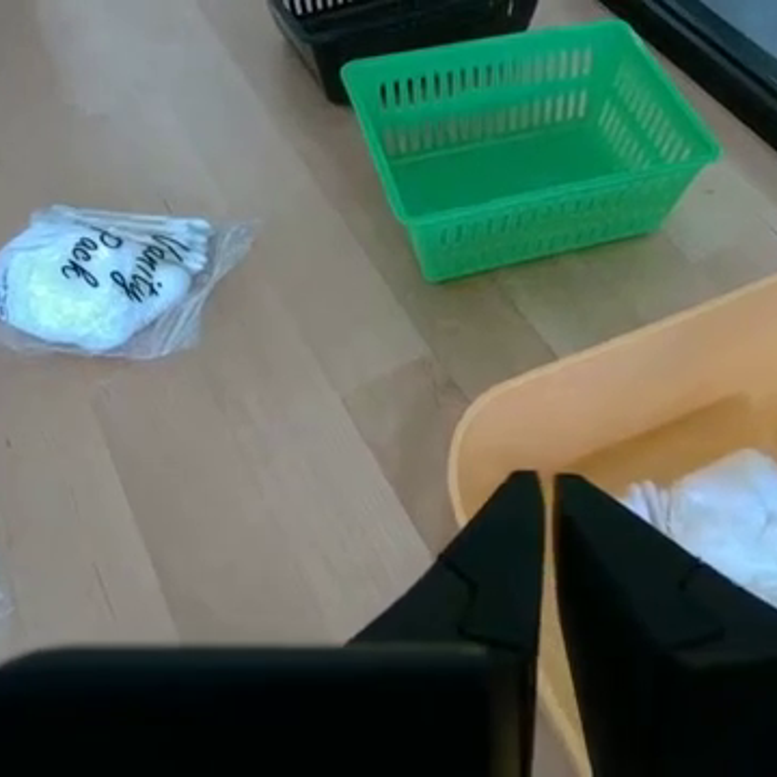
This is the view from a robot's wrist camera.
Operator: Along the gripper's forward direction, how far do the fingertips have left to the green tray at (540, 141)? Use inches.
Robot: ~12.8 inches
